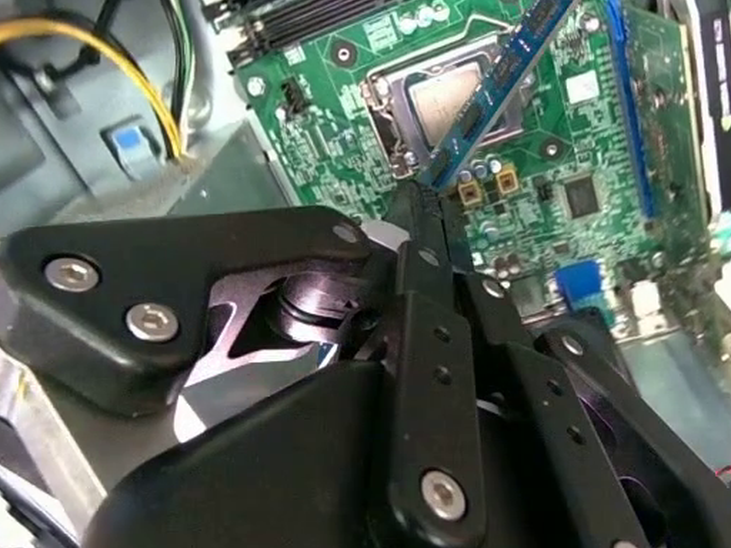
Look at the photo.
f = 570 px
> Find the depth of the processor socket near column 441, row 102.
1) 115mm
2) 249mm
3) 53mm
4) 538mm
2) 249mm
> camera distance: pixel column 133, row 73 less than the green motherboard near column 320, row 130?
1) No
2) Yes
2) Yes
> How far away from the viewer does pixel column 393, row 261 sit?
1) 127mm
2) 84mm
1) 127mm
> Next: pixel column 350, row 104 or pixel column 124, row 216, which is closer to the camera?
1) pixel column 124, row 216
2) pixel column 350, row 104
1) pixel column 124, row 216
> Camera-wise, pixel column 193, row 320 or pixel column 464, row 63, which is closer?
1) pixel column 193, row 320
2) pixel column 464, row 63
1) pixel column 193, row 320
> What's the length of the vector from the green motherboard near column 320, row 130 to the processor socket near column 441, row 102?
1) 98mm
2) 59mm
2) 59mm
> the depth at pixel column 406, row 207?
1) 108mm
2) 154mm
2) 154mm
